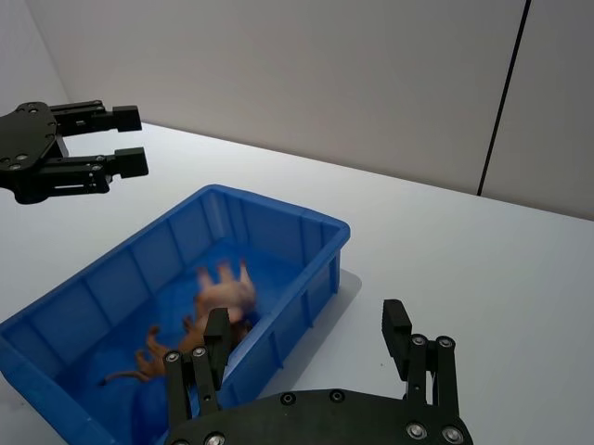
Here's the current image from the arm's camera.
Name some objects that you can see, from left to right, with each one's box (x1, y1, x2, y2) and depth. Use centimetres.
- blue plastic bin: [0, 185, 350, 445], 29.5 cm
- brown toy animal: [99, 261, 255, 386], 31.4 cm

